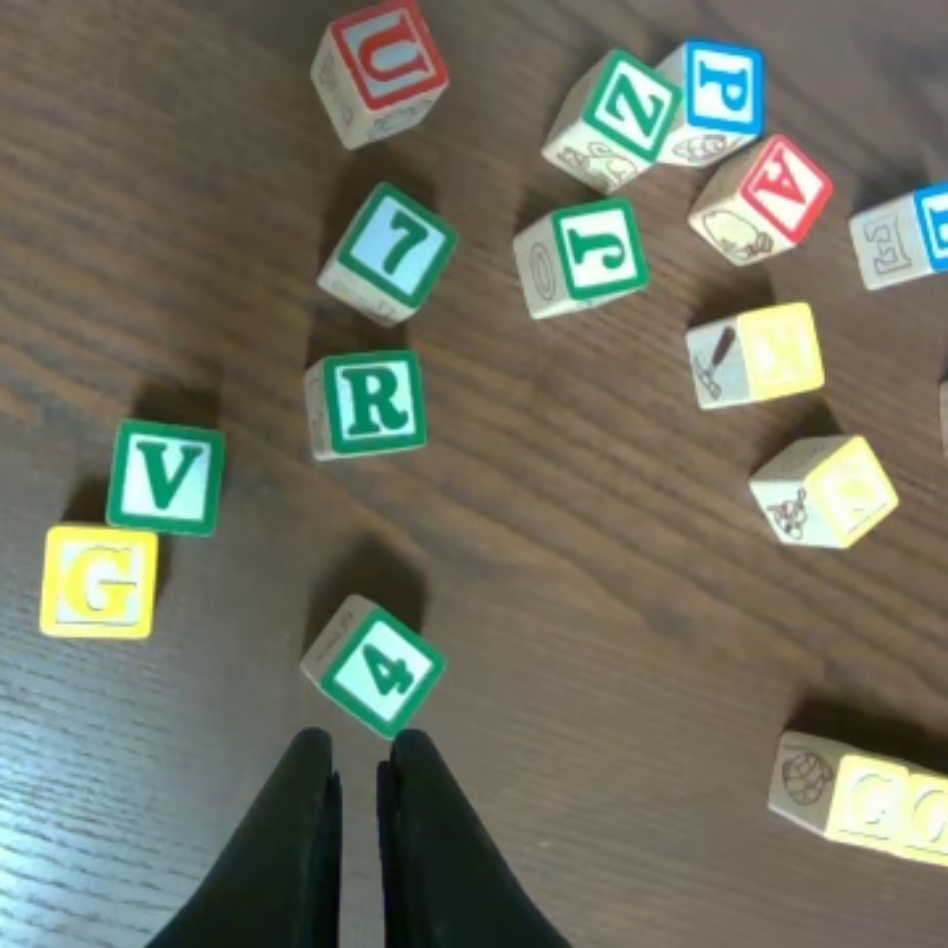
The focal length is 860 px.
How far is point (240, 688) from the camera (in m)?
0.278
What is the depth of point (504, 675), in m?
0.299
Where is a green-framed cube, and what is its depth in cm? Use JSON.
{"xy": [169, 456], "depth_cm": 24.3}
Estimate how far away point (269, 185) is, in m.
0.282
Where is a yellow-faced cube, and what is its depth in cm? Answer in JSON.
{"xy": [98, 556], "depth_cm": 23.8}
